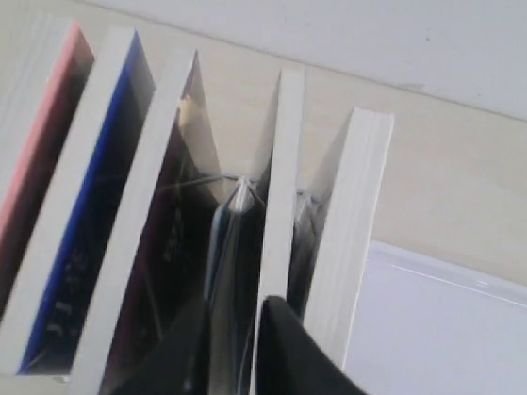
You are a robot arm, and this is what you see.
Tell me how far into the scene the tray seen at (448, 349) sits, measured from the camera.
Estimated at 36.3 centimetres.
What is the fingertip distance to the blue book seen at (90, 204)?
I'd put it at 9.9 centimetres.
need to line up on the tray seen at (448, 349), how much each way
Needs 16.4 centimetres to the right and 15.8 centimetres down to point at the tray seen at (448, 349).
